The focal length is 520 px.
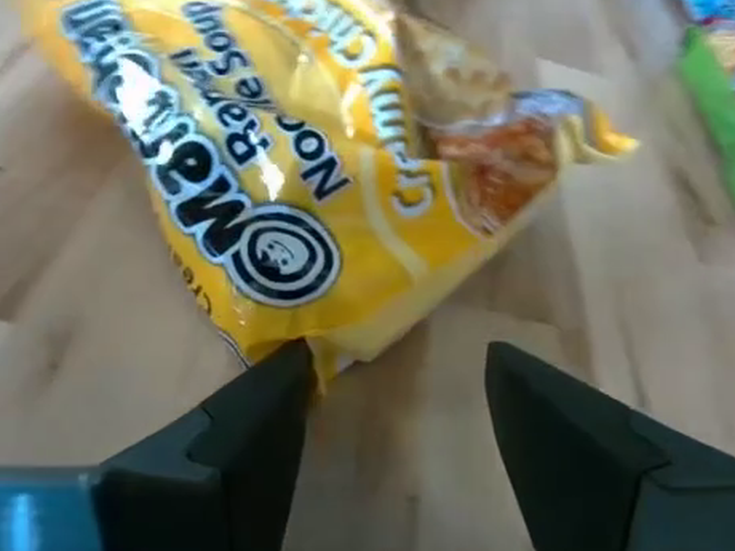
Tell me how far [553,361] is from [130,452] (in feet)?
0.333

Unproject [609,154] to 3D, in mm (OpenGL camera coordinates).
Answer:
(55, 28, -118)

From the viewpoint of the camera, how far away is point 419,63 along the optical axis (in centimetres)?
11.8

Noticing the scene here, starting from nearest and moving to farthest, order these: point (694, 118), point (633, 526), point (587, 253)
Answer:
point (633, 526) < point (587, 253) < point (694, 118)

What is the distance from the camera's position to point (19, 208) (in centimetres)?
12.1

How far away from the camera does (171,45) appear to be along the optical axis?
0.113 metres

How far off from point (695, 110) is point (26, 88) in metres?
0.258

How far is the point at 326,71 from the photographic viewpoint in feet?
0.368

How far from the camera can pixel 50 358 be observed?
10.1 cm

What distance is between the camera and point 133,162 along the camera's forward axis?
13.9 cm

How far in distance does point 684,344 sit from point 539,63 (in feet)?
0.459

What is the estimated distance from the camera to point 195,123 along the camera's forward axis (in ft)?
0.332

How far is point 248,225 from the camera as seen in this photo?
0.097m

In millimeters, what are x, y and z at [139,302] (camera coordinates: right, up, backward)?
(-51, -6, -113)

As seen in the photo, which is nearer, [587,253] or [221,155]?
[221,155]

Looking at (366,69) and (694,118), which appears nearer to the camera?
(366,69)

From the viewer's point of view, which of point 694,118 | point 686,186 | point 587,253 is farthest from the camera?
point 694,118

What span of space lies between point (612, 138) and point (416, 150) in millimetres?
49

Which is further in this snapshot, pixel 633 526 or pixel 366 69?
pixel 366 69

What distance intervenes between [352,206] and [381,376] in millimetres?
39

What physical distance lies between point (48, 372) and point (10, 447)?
15 mm

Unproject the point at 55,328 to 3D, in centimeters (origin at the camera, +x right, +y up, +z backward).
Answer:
(-6.5, -1.1, -10.5)

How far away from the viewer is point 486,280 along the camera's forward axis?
0.141 metres
